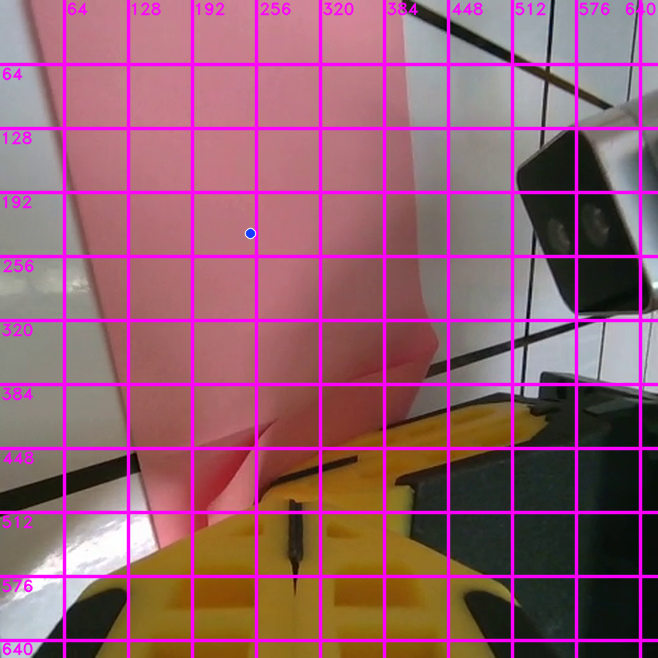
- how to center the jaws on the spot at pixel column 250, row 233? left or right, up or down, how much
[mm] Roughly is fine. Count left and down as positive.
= [10, -41]
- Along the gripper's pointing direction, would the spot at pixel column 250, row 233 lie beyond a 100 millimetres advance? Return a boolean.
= False
